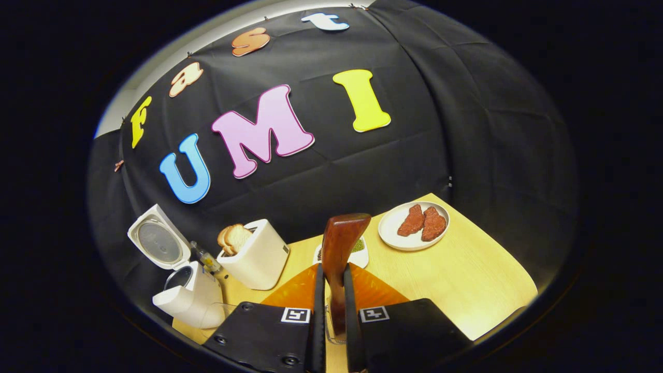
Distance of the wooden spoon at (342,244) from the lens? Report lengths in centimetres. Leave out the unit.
10.3

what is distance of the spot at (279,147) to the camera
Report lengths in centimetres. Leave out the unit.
58.5

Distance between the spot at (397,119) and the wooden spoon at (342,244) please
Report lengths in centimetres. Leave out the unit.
64.3

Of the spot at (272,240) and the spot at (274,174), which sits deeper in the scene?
spot at (274,174)

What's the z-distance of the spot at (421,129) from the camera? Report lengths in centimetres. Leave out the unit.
59.0

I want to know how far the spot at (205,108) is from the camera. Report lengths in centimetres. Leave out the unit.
49.2

